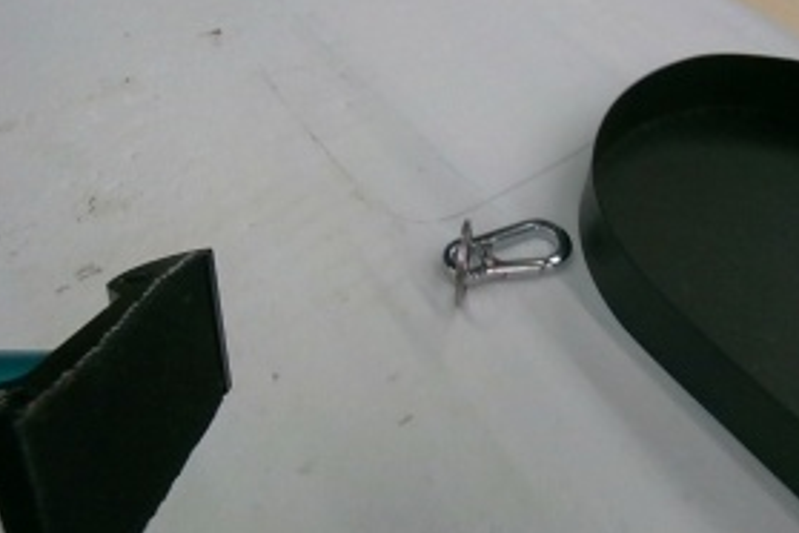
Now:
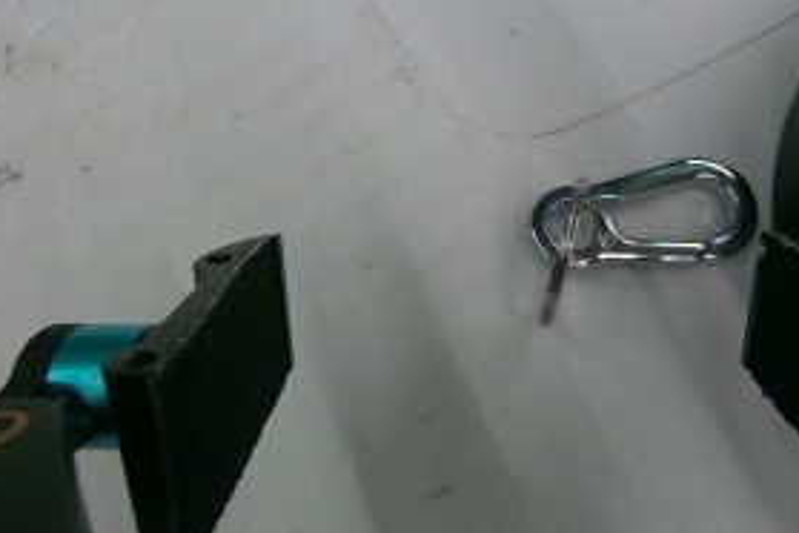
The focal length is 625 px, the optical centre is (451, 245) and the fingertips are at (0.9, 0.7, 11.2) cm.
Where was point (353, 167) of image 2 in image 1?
[330, 246]
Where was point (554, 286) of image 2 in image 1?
[460, 292]
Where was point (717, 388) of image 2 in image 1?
[568, 341]
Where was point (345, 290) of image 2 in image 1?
[332, 312]
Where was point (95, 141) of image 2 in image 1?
[155, 246]
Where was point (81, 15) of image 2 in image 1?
[142, 178]
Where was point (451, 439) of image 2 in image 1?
[408, 388]
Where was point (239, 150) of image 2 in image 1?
[255, 243]
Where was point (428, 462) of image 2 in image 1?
[395, 403]
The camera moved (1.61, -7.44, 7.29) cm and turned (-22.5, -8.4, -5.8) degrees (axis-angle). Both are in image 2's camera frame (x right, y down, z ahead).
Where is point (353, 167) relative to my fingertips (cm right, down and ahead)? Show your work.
Match in image 1: (330, 246)
Lens distortion: small
Without the rotation = (330, 246) rotated by (22.5, 8.4, 5.8) degrees = (432, -19)
Parallax in y = -19 − 167 = -186 px
Pixels from centre = -19 − 245 = -264 px
Depth = (focal length × move down − pixels from centre × move ahead) / parallax = (625 × (-7.44) − (-264) × 7.29) / (-186) = (-4650 − (-1924.56)) / (-186) = -2725.44 / (-186) = 14.7 cm
Right of the camera = (x − centre x) × depth / focal length = (353 − 451) × 14.7 / 625 = -2.3 cm
Down from the camera = (y − centre y) × depth / focal length = (167 − 245) × 14.7 / 625 = -1.8 cm
From the fingertips = (right, down, depth) − fingertips = (-2.3, -1.8, 14.7) − (0.9, 0.7, 11.2) = (-3.2, -2.5, 3.5) cm
Is that point where the fingertips would close? no
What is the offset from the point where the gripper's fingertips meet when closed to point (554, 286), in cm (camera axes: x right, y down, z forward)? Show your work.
Match in image 1: (460, 292)
Lens distortion: small
Without the rotation = (460, 292) rotated by (22.5, 8.4, 5.8) degrees = (564, 44)
Parallax in y = 44 − 286 = -242 px
Pixels from centre = 44 − 245 = -201 px
Depth = (focal length × move down − pixels from centre × move ahead) / parallax = (625 × (-7.44) − (-201) × 7.29) / (-242) = (-4650 − (-1465.29)) / (-242) = -3184.71 / (-242) = 13.2 cm
Right of the camera = (x − centre x) × depth / focal length = (554 − 451) × 13.2 / 625 = 2.2 cm
Down from the camera = (y − centre y) × depth / focal length = (286 − 245) × 13.2 / 625 = 0.9 cm
From the fingertips = (right, down, depth) − fingertips = (2.2, 0.9, 13.2) − (0.9, 0.7, 11.2) = (1.3, 0.2, 2.0) cm
Is that point where the fingertips would close? no
